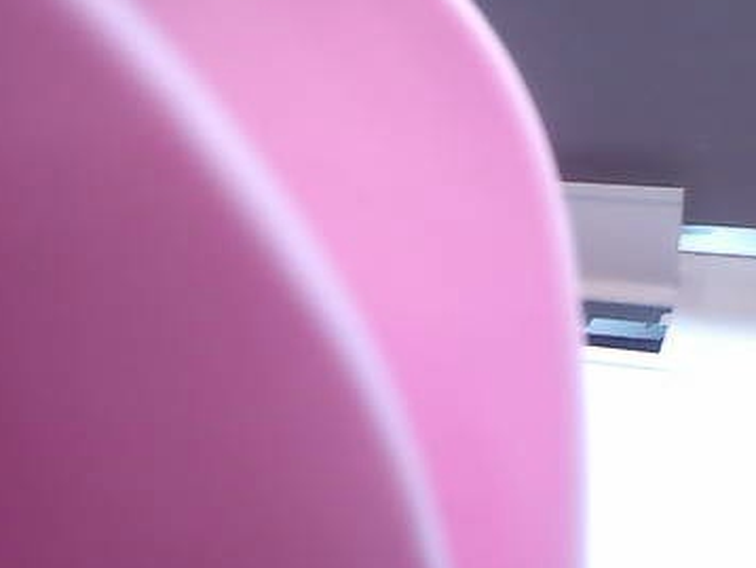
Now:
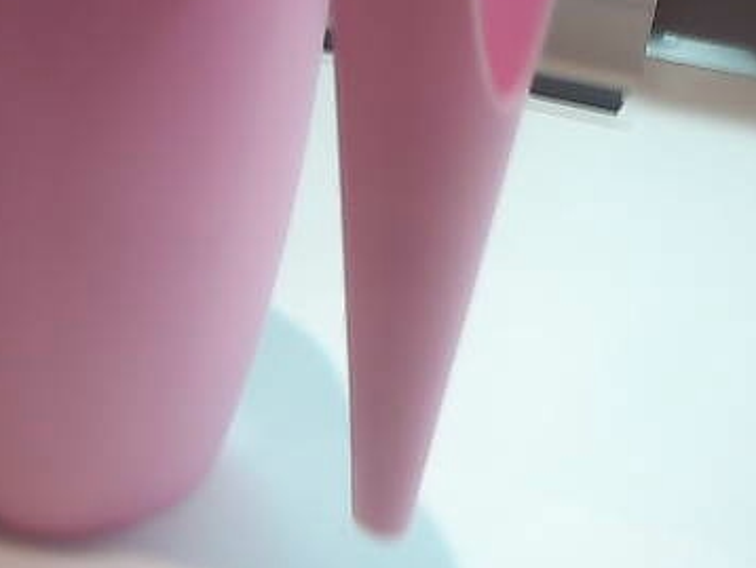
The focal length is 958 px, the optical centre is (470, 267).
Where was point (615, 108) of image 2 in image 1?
[665, 346]
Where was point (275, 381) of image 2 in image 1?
out of view
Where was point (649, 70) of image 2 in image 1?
[689, 274]
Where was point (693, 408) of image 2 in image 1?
out of view
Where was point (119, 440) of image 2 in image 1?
out of view
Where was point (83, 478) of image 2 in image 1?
out of view
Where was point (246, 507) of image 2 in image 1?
out of view
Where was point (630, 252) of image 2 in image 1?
out of view
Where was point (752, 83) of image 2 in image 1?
out of view
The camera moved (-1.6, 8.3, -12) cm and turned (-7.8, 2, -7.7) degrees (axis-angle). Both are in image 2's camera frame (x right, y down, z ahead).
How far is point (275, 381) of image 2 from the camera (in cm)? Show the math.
In image 1: out of view, so can't triangulate
Estimated depth ≈ 32.1 cm
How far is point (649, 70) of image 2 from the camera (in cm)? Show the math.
In image 1: (689, 274)
Lens distortion: small
Without the rotation = (689, 274) rotated by (7.8, -2, 7.7) degrees = (661, 171)
Parallax in y = 171 - 70 = 101 px
Pixels from centre = 171 - 267 = -96 px
Depth = (focal length × move down - pixels from centre × move ahead) / parallax = (958 × 8.3 - (-96) × (-12)) / 101 = (7951.4 - 1152) / 101 = 6799.4 / 101 = 67.3 cm
